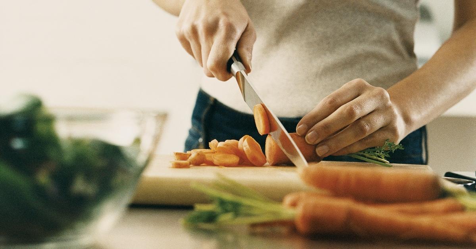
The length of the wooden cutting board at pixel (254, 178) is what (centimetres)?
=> roughly 31.2cm
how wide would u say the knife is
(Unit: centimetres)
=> roughly 2.5cm
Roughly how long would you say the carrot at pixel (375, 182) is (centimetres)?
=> roughly 12.4cm
